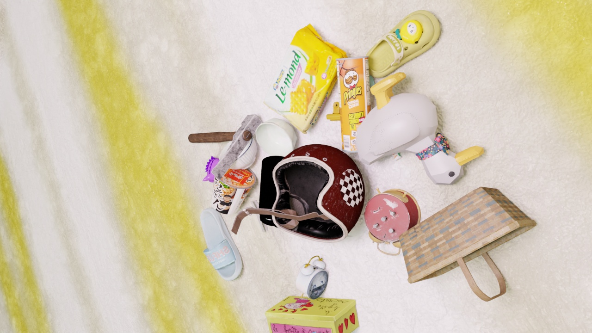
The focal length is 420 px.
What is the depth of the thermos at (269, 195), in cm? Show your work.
Edges: (273, 156), (264, 223)
Physical size across the line of sight ≈ 18.6 cm
Size in the image = √((273 − 264)² + (223 − 156)²) = 68 px
Depth = focal length × physical size ÷ size in the image = 420 × 18.6 ÷ 68 = 114.9 cm
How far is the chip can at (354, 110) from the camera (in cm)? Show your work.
Edges: (351, 57), (355, 152)
Physical size across the line of sight ≈ 22.2 cm
Size in the image = √((355 − 351)² + (152 − 57)²) = 95 px
Depth = focal length × physical size ÷ size in the image = 420 × 22.2 ÷ 95 = 98.1 cm
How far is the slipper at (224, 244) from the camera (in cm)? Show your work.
Edges: (202, 210), (235, 279)
Physical size across the line of sight ≈ 24.0 cm
Size in the image = √((235 − 202)² + (279 − 210)²) = 76 px
Depth = focal length × physical size ÷ size in the image = 420 × 24.0 ÷ 76 = 132.6 cm
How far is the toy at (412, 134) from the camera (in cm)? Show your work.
Edges: (370, 88), (461, 175)
Physical size across the line of sight ≈ 27.4 cm
Size in the image = √((461 − 370)² + (175 − 88)²) = 126 px
Depth = focal length × physical size ÷ size in the image = 420 × 27.4 ÷ 126 = 91.3 cm
